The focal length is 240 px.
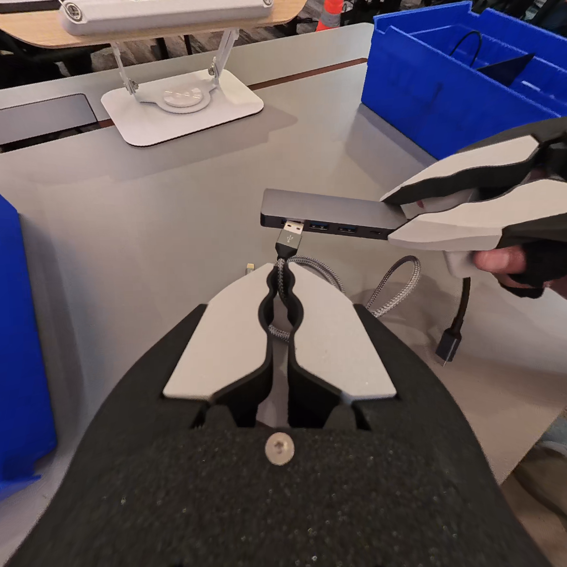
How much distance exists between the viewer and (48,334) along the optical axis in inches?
8.24

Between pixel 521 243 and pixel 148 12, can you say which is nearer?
pixel 521 243

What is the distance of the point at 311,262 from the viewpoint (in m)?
0.243

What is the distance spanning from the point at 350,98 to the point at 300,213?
16.05 inches

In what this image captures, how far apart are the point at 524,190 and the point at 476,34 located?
48.4cm

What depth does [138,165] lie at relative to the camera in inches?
12.50

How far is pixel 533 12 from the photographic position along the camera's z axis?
9.113 feet

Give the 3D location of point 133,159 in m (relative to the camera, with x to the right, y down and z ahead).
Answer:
(-0.203, -0.168, 0.322)

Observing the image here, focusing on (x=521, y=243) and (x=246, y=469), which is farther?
(x=521, y=243)

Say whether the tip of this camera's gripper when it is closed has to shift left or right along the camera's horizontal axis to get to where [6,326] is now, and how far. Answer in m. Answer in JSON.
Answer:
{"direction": "left", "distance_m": 0.201}

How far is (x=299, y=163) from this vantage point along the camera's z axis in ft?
1.102

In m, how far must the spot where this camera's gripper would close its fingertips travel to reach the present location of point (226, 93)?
0.422

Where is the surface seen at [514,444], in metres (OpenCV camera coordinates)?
(0.181, 0.126, 0.186)

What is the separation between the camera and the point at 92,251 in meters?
0.252

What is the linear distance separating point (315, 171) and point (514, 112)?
218mm

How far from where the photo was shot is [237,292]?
0.101 m

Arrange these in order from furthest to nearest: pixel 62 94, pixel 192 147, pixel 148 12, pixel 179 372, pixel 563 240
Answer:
pixel 62 94
pixel 192 147
pixel 148 12
pixel 563 240
pixel 179 372

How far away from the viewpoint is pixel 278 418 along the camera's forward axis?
0.617ft

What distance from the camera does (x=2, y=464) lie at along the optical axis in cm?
12.8

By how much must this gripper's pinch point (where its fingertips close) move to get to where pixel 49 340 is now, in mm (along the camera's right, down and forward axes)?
(-203, 59, 64)

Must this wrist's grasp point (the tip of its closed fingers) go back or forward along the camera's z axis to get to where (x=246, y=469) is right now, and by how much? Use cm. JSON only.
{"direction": "back", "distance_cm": 9.7}

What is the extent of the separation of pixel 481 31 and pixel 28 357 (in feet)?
2.395

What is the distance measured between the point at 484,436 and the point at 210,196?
0.357 metres

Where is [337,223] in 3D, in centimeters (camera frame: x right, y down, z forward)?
(3.6, -4.0, 15.7)

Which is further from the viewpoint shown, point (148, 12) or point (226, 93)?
point (226, 93)

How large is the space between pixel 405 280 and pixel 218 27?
35.1 centimetres

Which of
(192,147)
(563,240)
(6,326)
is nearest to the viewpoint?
(563,240)
